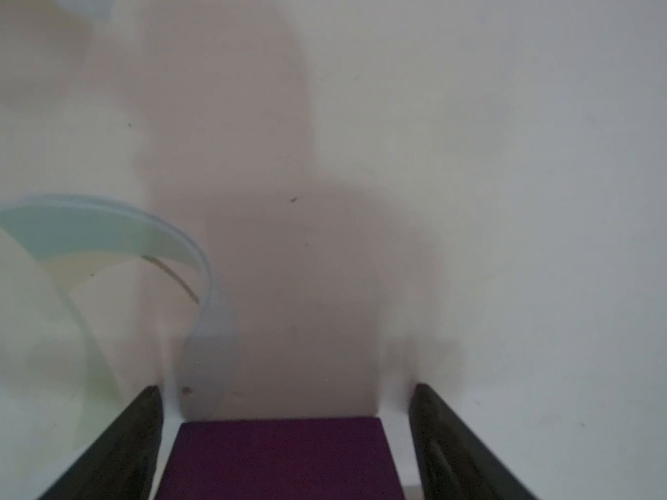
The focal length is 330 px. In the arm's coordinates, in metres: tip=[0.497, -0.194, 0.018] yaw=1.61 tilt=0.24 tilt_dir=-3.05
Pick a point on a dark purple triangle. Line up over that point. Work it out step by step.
Dark purple triangle: pixel (277, 471)
Where the gripper would land: (290, 393)
Offset right in the picture ≈ -0.003 m
Offset up in the picture ≈ -0.005 m
Picture right, in the arm's axes = (cos(yaw), sin(yaw)) = (cos(1.61), sin(1.61)) = (-0.039, 0.999)
Picture up, in the arm's axes = (-sin(yaw), cos(yaw)) = (-0.999, -0.039)
Move = offset right × picture right + offset up × picture up = -0.003 × (-0.039, 0.999) + (-0.005) × (-0.999, -0.039) = (0.005, -0.003) m
Goal = tip + move = (0.497, -0.194) + (0.005, -0.003) = (0.502, -0.197) m
Length of the move = √(0.005² + (-0.003)²) = 0.006 m
Already lined up (within 0.02 m)? 0.006 < 0.02, so yes
